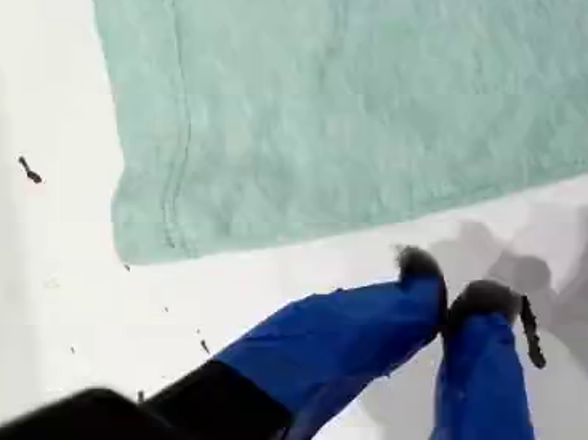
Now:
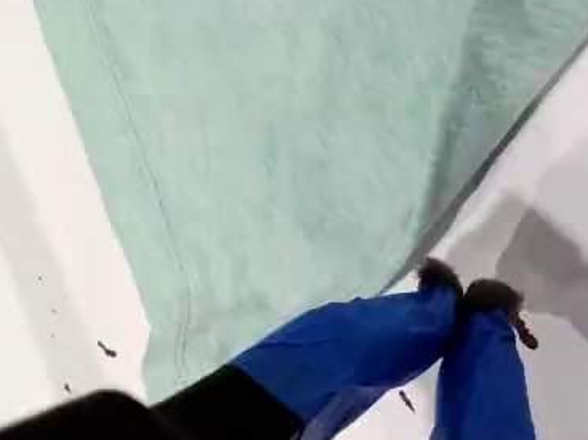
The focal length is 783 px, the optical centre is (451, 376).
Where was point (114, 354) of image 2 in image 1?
[39, 180]
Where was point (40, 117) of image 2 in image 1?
out of view
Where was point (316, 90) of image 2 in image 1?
[405, 24]
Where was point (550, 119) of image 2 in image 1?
out of view
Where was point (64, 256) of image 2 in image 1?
[0, 44]
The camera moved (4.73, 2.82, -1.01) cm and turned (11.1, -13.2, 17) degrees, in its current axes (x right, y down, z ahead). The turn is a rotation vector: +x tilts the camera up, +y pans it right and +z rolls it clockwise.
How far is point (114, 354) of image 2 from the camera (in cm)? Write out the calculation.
Match in image 1: (39, 180)
Lens distortion: small
With the camera's turn undone = (39, 180) rotated by (-11.1, 13.2, -17) degrees = (237, 434)
Disparity in x = 237 − 114 = 123 px
Pixels from centre = 237 − 451 = -214 px
Depth = (focal length × move right − pixels from centre × move ahead) ÷ disparity = (783 × 4.73 − (-214) × (-1.01)) ÷ 123 = (3703.59 − 216.14) ÷ 123 = 3487.45 ÷ 123 = 28.4 cm
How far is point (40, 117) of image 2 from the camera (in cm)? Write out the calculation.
Match in image 1: out of view, so can't triangulate
Depth by eye ≈ 27.9 cm
